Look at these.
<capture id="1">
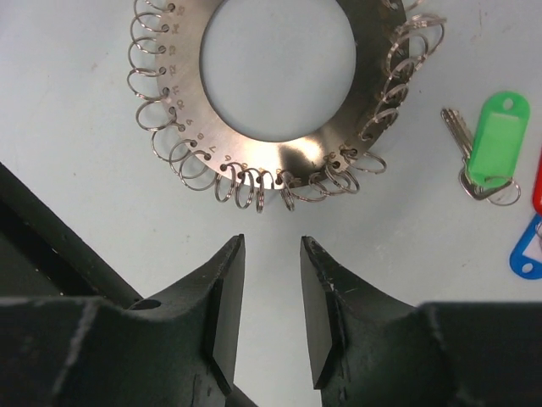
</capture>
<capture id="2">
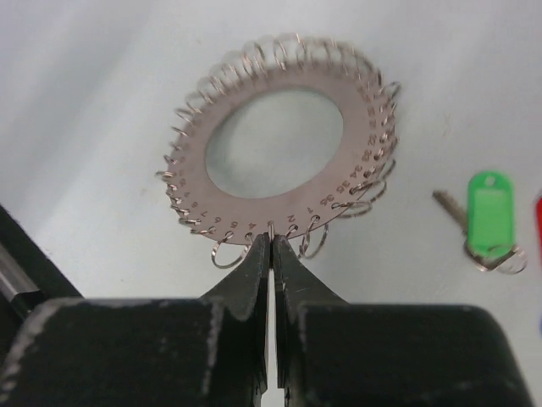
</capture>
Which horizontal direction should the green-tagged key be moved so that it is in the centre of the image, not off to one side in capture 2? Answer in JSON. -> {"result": "left"}
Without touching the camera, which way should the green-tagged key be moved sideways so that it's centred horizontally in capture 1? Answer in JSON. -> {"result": "left"}
